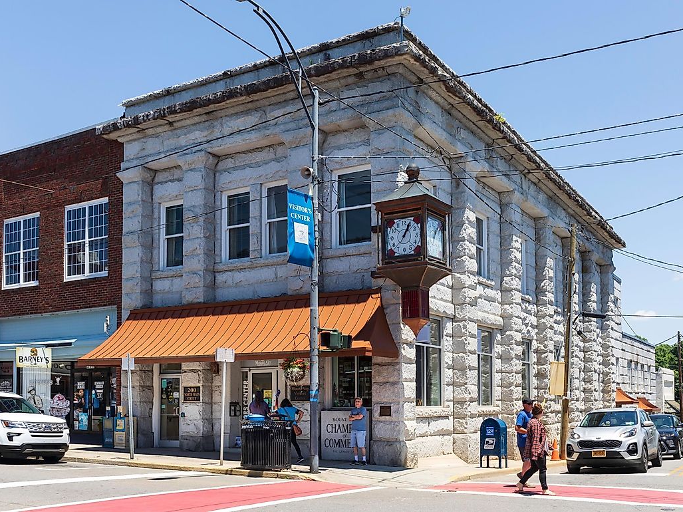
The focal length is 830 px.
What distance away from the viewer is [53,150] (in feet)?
87.7

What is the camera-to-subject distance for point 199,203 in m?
22.8

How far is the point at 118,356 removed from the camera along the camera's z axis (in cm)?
2197

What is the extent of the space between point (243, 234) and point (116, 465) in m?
6.84

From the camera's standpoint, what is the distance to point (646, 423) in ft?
71.2

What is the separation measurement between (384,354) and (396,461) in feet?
8.26

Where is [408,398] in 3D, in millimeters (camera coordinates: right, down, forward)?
(1504, 3227, 18850)

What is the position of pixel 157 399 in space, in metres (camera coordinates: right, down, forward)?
(-5.17, 4.02, 23.28)

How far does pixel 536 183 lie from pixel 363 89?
11206 millimetres

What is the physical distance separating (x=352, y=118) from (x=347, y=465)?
26.6ft

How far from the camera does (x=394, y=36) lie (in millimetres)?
19596

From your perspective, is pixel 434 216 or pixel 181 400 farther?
pixel 181 400

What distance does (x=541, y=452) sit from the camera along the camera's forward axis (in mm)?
14618

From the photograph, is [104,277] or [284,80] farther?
[104,277]

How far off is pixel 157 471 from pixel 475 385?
947cm

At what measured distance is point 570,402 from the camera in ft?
108

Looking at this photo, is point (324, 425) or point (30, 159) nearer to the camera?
point (324, 425)

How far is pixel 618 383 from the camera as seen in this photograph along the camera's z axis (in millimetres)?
42502

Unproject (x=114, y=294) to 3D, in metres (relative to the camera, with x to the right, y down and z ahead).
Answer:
(-6.73, 1.13, 24.62)

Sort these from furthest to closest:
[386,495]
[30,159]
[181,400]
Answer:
1. [30,159]
2. [181,400]
3. [386,495]

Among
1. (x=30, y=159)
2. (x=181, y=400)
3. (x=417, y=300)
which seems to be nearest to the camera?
(x=417, y=300)

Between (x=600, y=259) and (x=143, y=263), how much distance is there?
2337 centimetres

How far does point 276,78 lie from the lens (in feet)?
68.4
